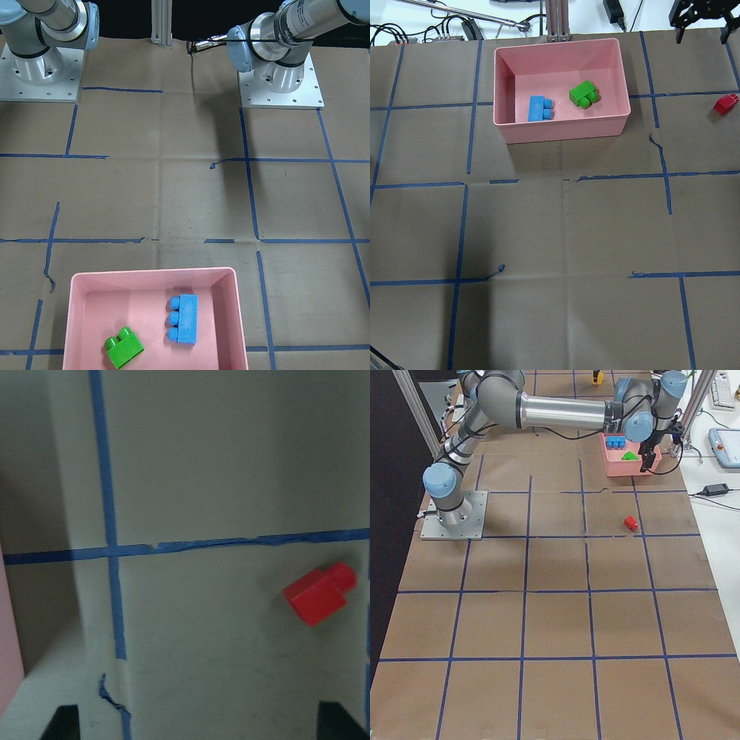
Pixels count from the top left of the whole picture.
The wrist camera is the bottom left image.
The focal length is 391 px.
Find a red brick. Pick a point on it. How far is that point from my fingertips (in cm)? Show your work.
Where the fingertips would meet: at (196, 712), depth ≈ 16.0 cm
Red brick: at (319, 594), depth ≈ 32.7 cm
Ahead = object depth − fingertip depth = 32.7 − 16.0 = 16.7 cm
Right of the fingertips ≈ 11.6 cm
Down from the fingertips ≈ -3.9 cm
Distance = √(ahead² + right² + down²) = √(16.7² + 11.6² + (-3.9)²) = 20.7 cm
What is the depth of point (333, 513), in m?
0.345
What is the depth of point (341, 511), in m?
0.345
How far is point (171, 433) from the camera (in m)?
0.334
